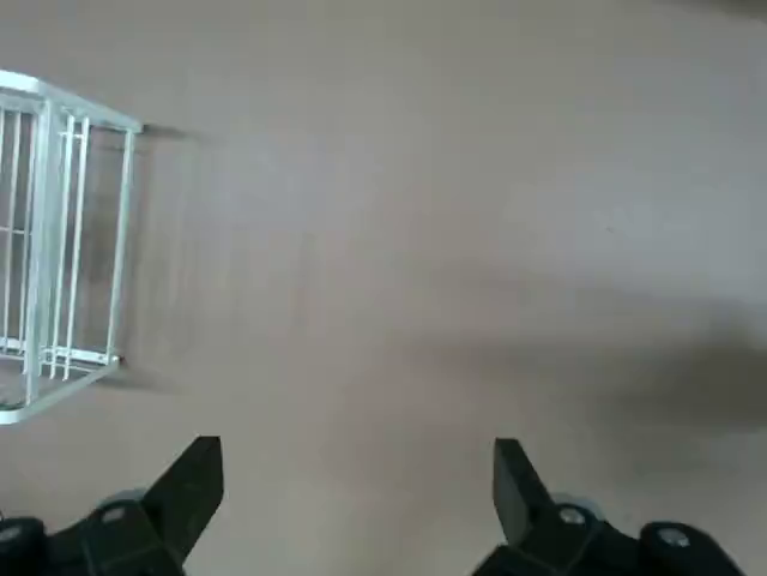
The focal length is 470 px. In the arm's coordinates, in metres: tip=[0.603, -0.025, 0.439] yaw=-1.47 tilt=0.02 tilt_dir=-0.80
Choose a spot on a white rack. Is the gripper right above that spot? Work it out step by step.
White rack: pixel (52, 155)
Where the gripper would land: (378, 295)
Offset right in the picture ~ -0.296 m
Offset up in the picture ~ 0.151 m
Picture right, in the arm's axes = (cos(yaw), sin(yaw)) = (cos(-1.47), sin(-1.47)) = (0.101, -0.995)
Picture up, in the arm's axes = (-sin(yaw), cos(yaw)) = (0.995, 0.101)
Move = offset right * picture right + offset up * picture up = -0.296 * (0.101, -0.995) + 0.151 * (0.995, 0.101) = (0.120, 0.310) m
New position = tip + move = (0.603, -0.025) + (0.120, 0.310) = (0.723, 0.285) m
Length of the move = sqrt(0.120**2 + 0.310**2) = 0.332 m
Lined up (within 0.02 m)? 0.332 >= 0.02, so no
